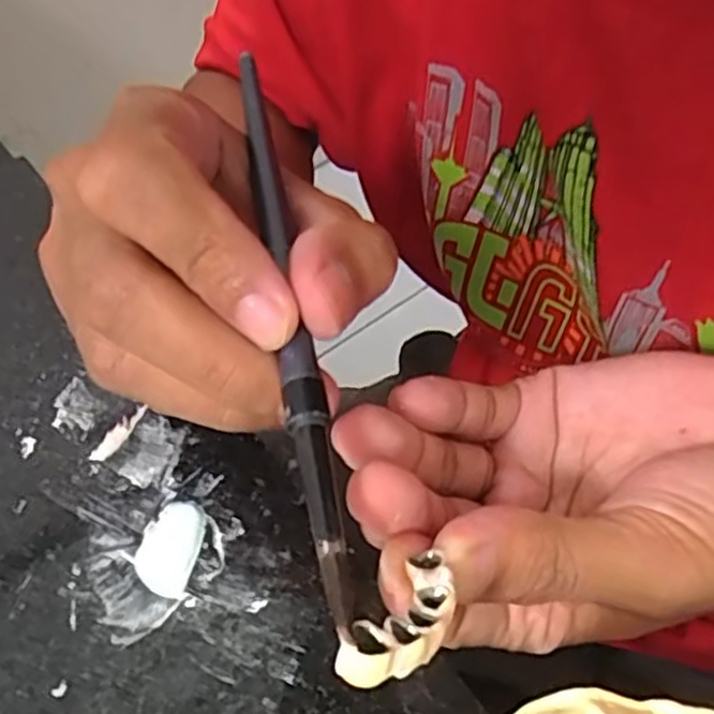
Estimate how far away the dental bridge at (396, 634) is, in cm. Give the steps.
Edges: (449, 569), (343, 680)
Actual span across the line of sight ≈ 2.7 cm
Span in pixels = √((449 - 343)² + (680 - 569)²) = 153 px
Focal length ≈ 740 px
Depth = focal length × actual span / span in pixels = 740 × 2.7 / 153 = 13.1 cm
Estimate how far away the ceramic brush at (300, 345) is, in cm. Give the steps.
Edges: (246, 54), (344, 636)
Actual span across the line of sight ≈ 13.1 cm
Span in pixels = √((344 - 246)² + (636 - 54)²) = 590 px
Depth = focal length × actual span / span in pixels = 740 × 13.1 / 590 = 16.4 cm
